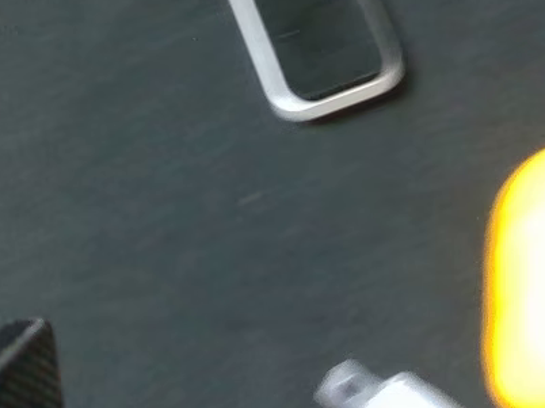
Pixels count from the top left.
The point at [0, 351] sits 9.6 cm from the camera.
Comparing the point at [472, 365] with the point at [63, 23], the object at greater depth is the point at [63, 23].
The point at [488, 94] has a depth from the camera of 37.8 cm.
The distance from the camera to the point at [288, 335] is 37.0 cm.
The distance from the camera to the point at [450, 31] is 38.8 cm.
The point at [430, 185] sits 37.3 cm from the camera.
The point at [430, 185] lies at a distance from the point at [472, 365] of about 8.1 cm.
